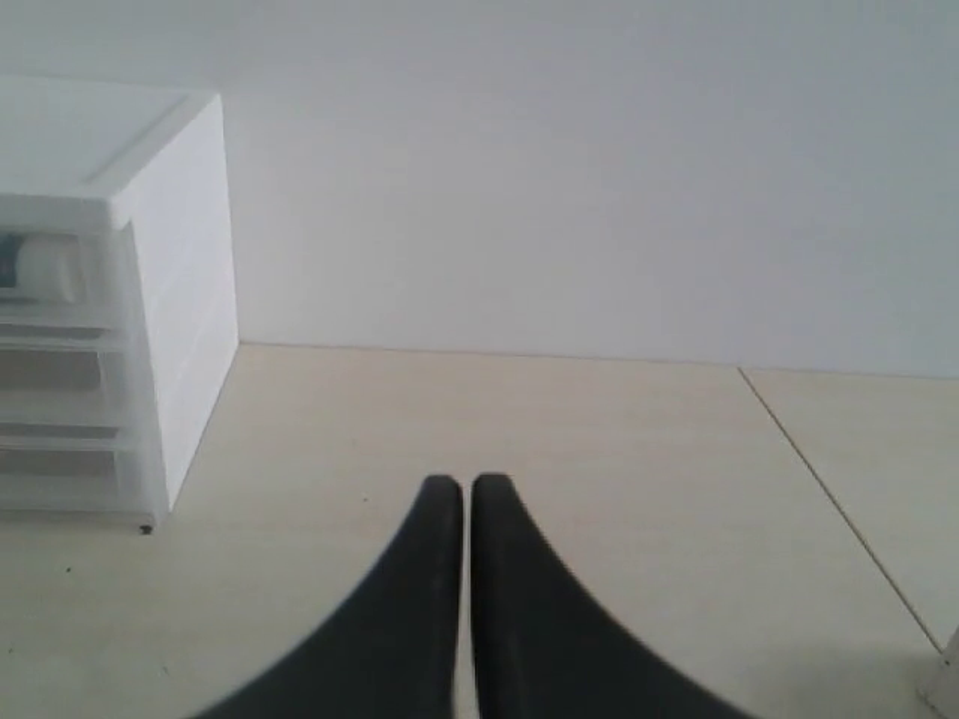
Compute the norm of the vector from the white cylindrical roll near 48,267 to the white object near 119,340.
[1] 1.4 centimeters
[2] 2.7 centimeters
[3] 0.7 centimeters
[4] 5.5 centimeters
4
